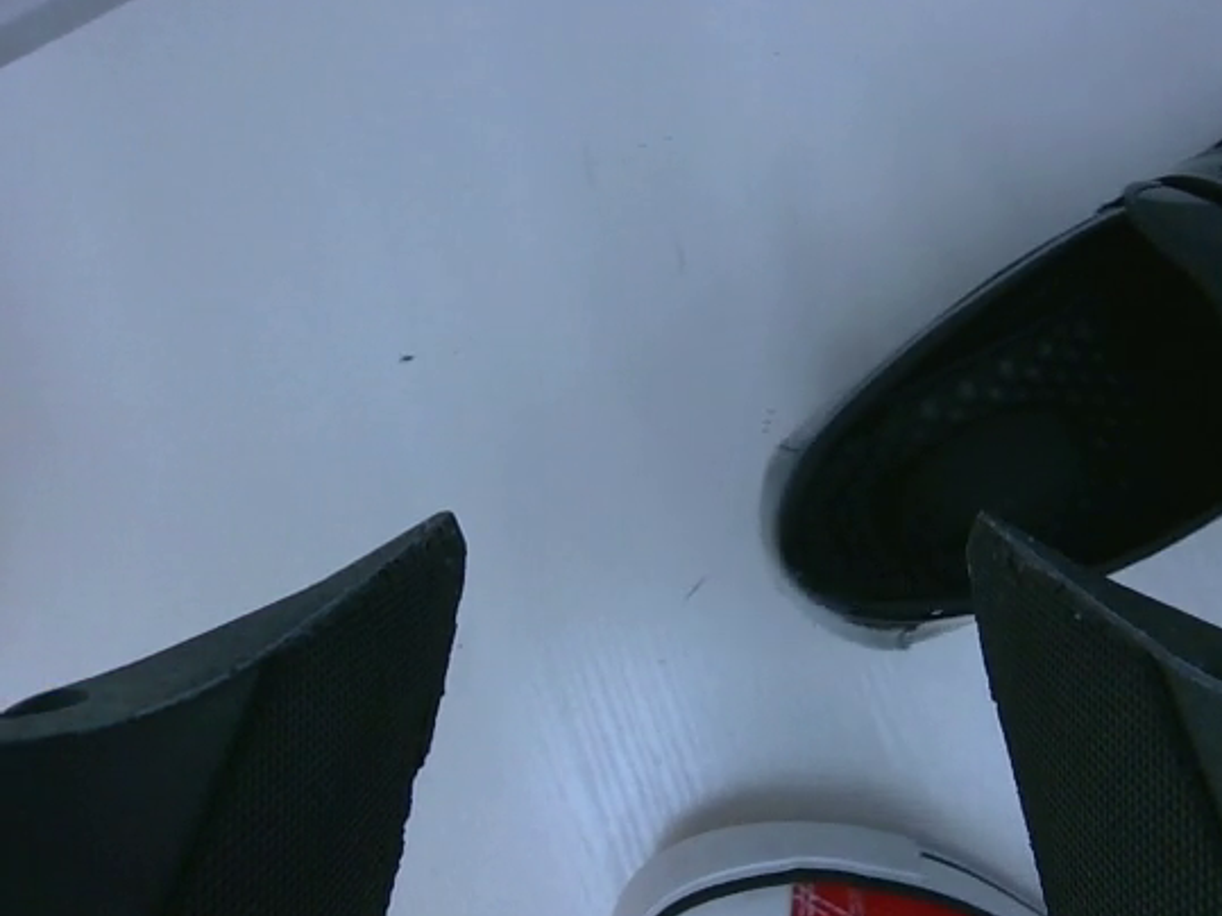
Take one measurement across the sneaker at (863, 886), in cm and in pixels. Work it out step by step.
Real size: about 11.5 cm
Edges: (626, 886), (1000, 886)
Size in the image = 1000 - 626 = 374 px
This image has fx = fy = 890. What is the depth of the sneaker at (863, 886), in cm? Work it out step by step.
Depth = focal length * real size / size in the image = 890 * 11.5 / 374 = 27.4 cm
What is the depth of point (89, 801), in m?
0.06
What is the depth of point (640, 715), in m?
0.30
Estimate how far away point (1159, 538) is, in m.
0.21
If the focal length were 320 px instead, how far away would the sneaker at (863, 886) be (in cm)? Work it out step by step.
Depth = focal length * real size / size in the image = 320 * 11.5 / 374 = 9.8 cm
